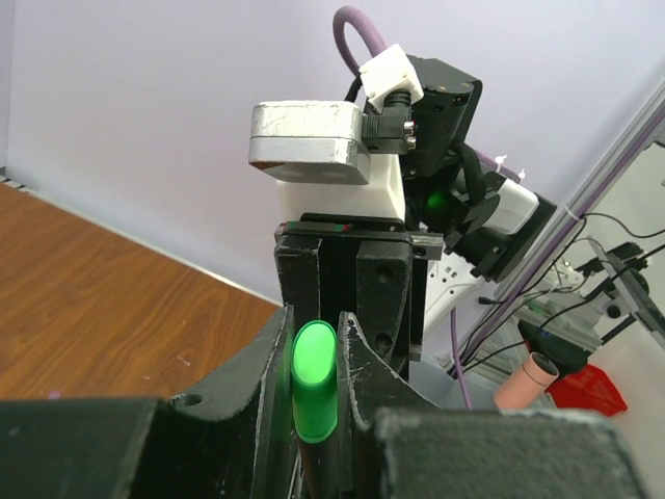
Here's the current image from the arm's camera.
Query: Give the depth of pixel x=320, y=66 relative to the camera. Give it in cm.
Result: Roughly 67.6 cm.
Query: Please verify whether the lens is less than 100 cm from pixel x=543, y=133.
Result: yep
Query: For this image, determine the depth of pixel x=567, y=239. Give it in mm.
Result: About 714 mm from the camera.
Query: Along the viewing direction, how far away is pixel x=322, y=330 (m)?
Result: Estimated at 0.131 m.
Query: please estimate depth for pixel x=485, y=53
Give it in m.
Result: Around 0.633 m.
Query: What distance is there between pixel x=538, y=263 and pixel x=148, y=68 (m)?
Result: ~0.790 m
